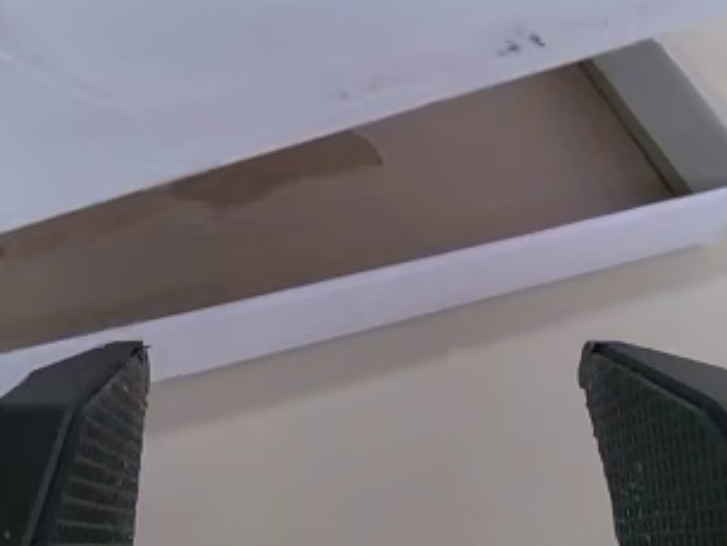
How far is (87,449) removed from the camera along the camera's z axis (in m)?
0.073

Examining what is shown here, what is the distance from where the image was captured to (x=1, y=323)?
0.544ft

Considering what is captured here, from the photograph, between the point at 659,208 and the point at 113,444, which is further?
the point at 659,208

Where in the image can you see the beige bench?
(439,528)

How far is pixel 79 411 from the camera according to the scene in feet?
0.241

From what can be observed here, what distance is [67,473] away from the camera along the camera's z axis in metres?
0.068

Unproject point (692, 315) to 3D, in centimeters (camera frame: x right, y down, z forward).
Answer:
(6.9, 0.9, 20.6)

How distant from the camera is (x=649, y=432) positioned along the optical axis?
8.8cm

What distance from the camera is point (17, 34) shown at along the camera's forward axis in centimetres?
15.7

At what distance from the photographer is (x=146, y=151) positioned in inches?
5.66

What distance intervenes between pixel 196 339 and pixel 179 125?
38 mm

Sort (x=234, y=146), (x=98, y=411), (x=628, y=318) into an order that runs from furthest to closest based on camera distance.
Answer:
(x=628, y=318)
(x=234, y=146)
(x=98, y=411)

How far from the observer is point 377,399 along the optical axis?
0.568 ft

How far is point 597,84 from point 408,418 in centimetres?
11.4

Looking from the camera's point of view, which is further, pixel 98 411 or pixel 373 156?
pixel 373 156

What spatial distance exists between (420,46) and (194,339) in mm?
64

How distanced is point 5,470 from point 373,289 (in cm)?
11.3

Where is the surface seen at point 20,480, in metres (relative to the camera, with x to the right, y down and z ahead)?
(-0.025, 0.015, 0.066)
